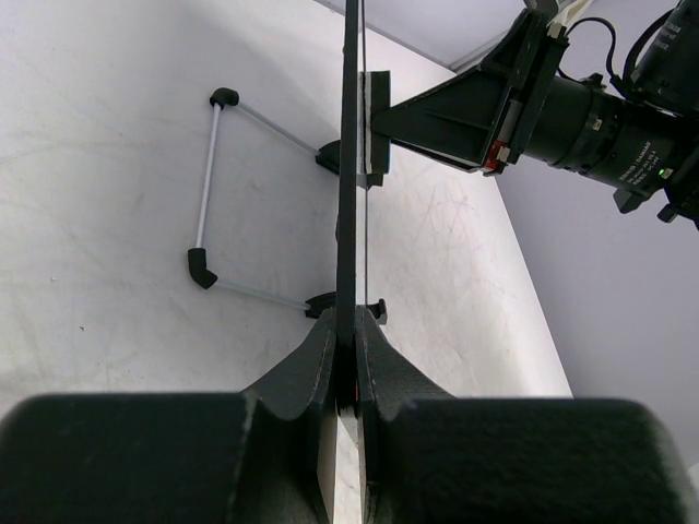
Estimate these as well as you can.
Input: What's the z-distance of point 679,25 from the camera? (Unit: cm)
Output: 25.1 centimetres
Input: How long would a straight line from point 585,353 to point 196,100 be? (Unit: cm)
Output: 81.5 centimetres
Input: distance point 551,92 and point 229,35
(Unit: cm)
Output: 25.1 centimetres
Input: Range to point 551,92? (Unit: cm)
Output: 28.2 centimetres
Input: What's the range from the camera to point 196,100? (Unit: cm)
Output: 29.7 centimetres
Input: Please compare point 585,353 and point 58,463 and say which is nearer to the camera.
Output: Point 58,463
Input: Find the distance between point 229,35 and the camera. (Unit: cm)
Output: 34.6 centimetres
